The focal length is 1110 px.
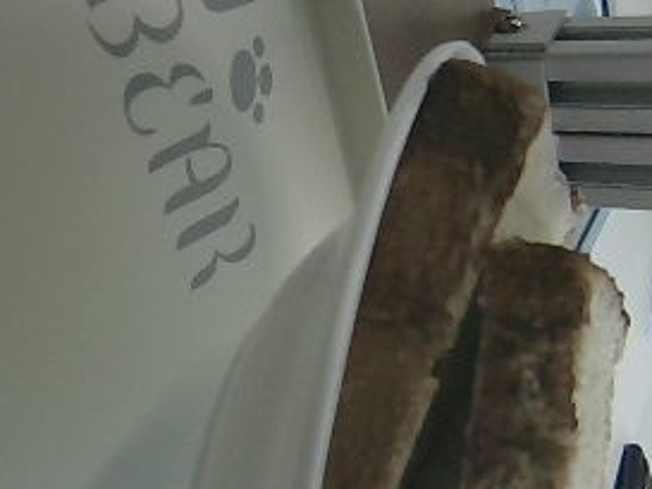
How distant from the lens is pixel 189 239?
0.809 feet

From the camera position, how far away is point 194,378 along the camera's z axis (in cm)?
25.1

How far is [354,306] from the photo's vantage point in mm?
151

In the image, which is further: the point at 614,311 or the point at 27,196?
the point at 27,196

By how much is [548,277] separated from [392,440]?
31 mm

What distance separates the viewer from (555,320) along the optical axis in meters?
0.153

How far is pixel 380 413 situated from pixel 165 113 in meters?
0.109

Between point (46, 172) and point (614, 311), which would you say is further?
point (46, 172)

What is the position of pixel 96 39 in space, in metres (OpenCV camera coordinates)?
(-0.045, -0.040, 0.213)

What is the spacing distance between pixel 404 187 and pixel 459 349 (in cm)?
2.4

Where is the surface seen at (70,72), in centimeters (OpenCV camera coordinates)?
(-4.9, -3.3, 20.8)

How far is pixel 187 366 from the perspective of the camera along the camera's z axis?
0.817 feet

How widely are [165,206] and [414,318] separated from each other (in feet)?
0.323

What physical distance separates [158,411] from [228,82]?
77 mm

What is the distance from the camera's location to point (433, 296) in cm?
15.4

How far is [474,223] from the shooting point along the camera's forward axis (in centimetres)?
15.8

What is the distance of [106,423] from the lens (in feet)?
0.736

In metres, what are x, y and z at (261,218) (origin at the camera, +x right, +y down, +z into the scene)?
(-0.016, -0.006, 0.272)

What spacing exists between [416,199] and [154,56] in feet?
0.300

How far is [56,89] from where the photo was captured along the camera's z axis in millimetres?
204
